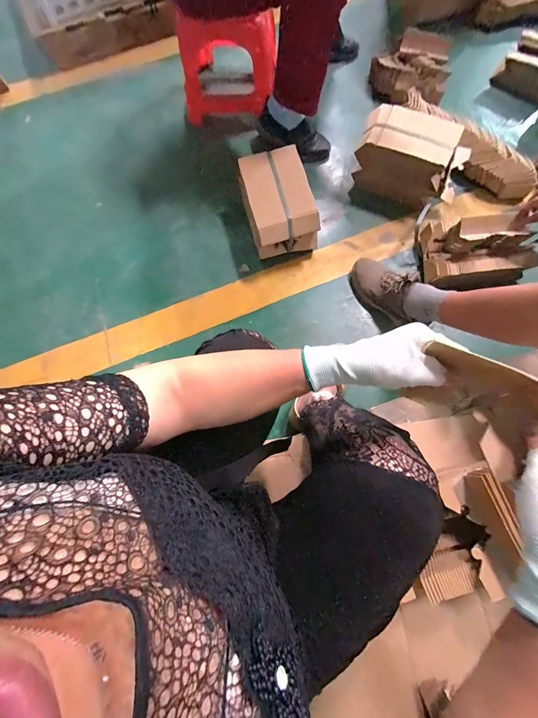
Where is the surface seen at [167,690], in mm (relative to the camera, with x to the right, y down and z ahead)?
(-50, 161, 143)

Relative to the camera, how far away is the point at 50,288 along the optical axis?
86.4 cm

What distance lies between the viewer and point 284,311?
0.83m

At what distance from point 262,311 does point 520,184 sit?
809 millimetres

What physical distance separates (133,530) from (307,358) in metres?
0.21

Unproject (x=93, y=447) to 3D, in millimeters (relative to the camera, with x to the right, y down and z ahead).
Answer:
(-136, 69, 227)

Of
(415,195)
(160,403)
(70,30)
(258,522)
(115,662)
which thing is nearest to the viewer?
(115,662)

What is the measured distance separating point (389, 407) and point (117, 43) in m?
1.62

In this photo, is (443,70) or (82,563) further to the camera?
(443,70)

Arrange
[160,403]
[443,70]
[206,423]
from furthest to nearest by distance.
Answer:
[443,70] → [206,423] → [160,403]

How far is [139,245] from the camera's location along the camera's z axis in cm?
89.6

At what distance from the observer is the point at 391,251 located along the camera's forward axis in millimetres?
850

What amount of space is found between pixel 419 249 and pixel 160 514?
35.07 inches

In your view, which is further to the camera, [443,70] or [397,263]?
[443,70]

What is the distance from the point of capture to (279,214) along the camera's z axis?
0.73 m

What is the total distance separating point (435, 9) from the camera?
3.724 ft

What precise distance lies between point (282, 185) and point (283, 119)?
11.90 inches

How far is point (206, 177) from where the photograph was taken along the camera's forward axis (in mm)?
938

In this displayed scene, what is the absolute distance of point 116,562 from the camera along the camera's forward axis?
189 millimetres

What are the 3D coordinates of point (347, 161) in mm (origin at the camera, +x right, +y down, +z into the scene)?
(248, -624, 929)

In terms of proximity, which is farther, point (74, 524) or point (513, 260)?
point (513, 260)

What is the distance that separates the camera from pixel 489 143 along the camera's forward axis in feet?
2.75

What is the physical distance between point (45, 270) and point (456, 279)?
116.5cm
